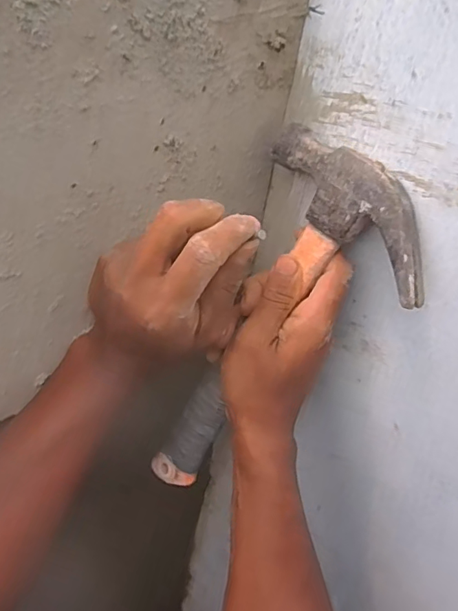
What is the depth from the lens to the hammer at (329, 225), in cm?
35.1
